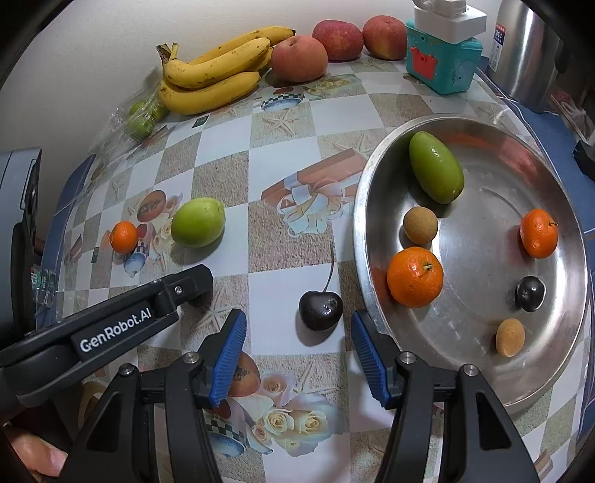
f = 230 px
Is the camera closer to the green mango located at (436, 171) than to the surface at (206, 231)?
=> Yep.
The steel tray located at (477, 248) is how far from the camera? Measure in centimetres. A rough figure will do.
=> Maybe 14 cm.
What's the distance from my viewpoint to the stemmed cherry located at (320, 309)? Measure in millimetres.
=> Looks like 134 mm.
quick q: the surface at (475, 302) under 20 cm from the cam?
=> Yep.
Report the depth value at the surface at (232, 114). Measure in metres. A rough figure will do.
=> Roughly 0.24 m from the viewpoint.
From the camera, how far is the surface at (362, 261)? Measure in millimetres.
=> Approximately 122 mm.
